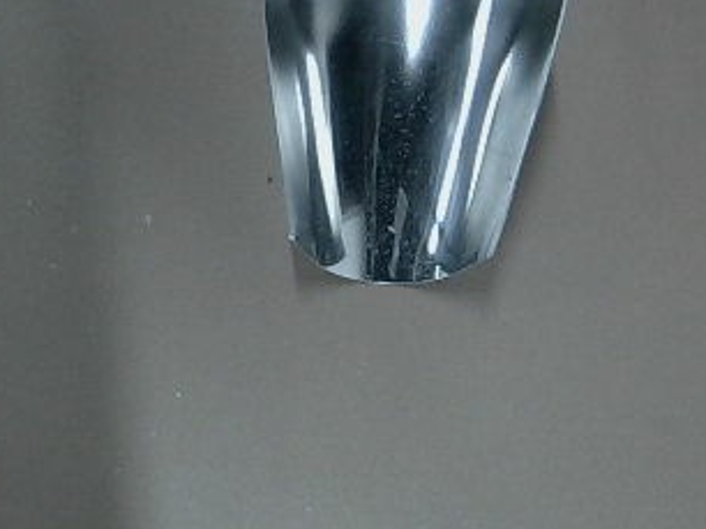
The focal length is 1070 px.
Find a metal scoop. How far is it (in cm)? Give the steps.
Position in the image: (418, 109)
Endpoints: (266, 0), (566, 0)
Size in the image = 566 - 266 = 300 px
True size ≈ 9.4 cm
Distance from the camera = focal length · true size / size in the image = 1070 · 9.4 / 300 = 33.5 cm
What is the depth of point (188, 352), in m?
0.379
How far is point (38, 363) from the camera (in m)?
0.382
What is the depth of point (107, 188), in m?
0.381
